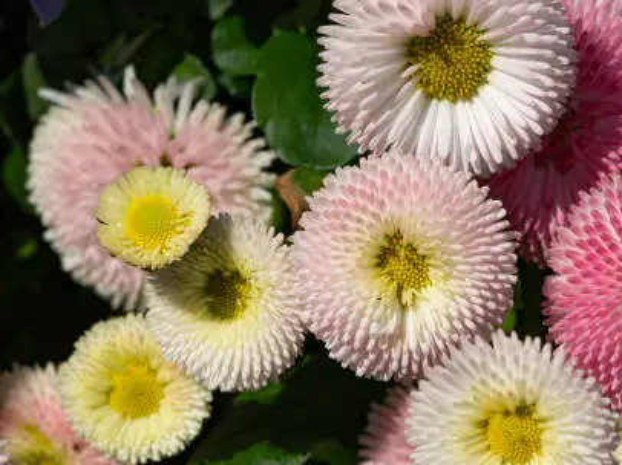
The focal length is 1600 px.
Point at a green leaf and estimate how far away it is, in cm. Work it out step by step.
Pixel: (296, 106)
Opposite edges: (271, 37), (319, 169)
Apparent size = √((319 − 271)² + (169 − 37)²) = 140 px
Physical size ≈ 2.4 cm
Depth = focal length × physical size / apparent size = 1600 × 2.4 / 140 = 27.4 cm
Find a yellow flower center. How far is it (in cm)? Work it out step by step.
Pixel: (451, 60)
Opposite edges: (412, 37), (484, 83)
Apparent size = √((484 − 412)² + (83 − 37)²) = 85 px
Physical size ≈ 1.3 cm
Depth = focal length × physical size / apparent size = 1600 × 1.3 / 85 = 24.5 cm
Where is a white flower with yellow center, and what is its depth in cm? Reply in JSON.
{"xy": [512, 439], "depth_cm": 23.7}
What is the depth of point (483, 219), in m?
0.24
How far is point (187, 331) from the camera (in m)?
0.25
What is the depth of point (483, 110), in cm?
24.1
